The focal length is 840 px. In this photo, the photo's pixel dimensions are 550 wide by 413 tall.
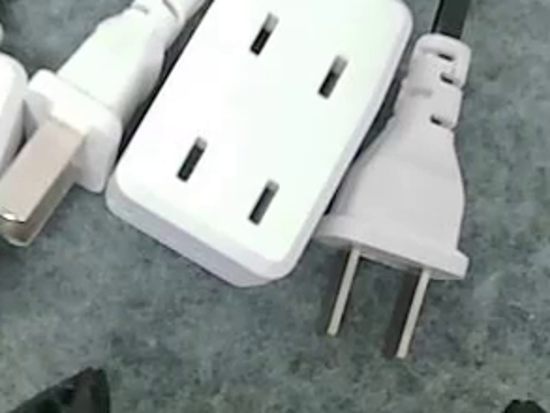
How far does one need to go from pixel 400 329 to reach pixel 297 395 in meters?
0.020

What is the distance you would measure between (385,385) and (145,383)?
4.0cm

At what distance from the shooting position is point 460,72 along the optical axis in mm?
141

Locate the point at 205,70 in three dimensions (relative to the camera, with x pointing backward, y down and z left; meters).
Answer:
(-0.121, -0.019, 0.010)

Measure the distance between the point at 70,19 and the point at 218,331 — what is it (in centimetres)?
5.6

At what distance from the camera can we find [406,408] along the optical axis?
142 mm

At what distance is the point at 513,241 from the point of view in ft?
0.499

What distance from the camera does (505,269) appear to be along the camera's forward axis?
15.1 cm

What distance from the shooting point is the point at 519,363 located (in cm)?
14.9

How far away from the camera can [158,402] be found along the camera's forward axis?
0.427 feet

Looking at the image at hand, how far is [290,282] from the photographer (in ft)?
0.457

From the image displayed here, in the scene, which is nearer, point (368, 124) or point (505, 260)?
point (368, 124)

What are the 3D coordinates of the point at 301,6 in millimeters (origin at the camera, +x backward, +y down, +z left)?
(-128, -29, -4)

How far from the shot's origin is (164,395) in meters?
0.131

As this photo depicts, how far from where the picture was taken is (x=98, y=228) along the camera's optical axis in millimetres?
132

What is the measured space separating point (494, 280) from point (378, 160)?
1.47 inches

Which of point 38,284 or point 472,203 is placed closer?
point 38,284

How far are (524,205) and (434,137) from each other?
2.9 centimetres

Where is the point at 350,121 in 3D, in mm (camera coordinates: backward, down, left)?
(-125, -12, -11)

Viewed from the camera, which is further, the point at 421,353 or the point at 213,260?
the point at 421,353

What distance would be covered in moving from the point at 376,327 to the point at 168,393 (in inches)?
1.44
